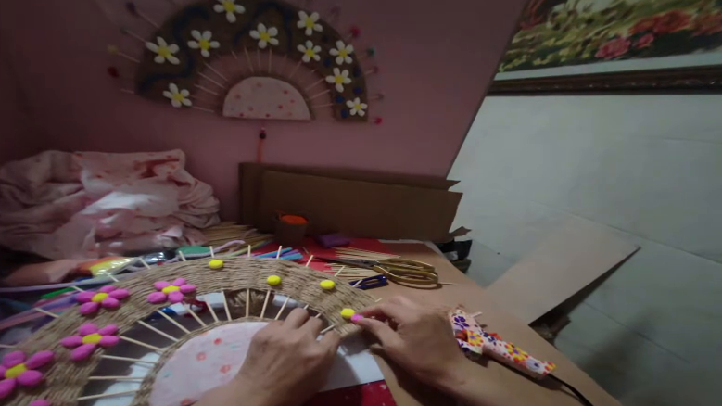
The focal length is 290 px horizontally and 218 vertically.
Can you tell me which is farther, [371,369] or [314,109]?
[314,109]

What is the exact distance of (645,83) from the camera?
1.23 meters

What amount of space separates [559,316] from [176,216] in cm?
157.5

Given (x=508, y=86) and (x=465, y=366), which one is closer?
(x=465, y=366)

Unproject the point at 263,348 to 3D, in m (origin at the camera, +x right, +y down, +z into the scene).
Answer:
(-0.086, 0.171, 0.223)

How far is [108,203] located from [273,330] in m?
0.34

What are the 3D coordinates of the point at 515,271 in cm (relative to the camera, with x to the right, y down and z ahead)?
(76.4, 46.3, 145.7)

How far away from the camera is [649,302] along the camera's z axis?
1.08 m

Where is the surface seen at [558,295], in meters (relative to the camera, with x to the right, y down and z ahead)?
(0.856, 0.540, 1.267)

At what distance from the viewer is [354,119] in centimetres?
60.1

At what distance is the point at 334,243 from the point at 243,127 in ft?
1.09

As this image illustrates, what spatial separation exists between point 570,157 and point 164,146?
1.53 metres

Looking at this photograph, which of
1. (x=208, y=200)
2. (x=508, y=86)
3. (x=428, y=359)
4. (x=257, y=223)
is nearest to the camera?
(x=428, y=359)

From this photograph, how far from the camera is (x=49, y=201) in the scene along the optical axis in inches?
13.91

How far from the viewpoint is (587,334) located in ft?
3.90

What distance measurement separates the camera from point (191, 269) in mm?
325

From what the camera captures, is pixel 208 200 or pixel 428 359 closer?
pixel 428 359

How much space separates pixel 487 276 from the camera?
61.03 inches

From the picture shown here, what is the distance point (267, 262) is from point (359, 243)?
0.937 ft

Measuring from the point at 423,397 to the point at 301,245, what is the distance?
39.1 centimetres

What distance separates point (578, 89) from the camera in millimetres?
1401

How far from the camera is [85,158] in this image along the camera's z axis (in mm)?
407

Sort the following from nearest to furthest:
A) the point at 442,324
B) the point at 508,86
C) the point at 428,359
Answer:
the point at 428,359 < the point at 442,324 < the point at 508,86
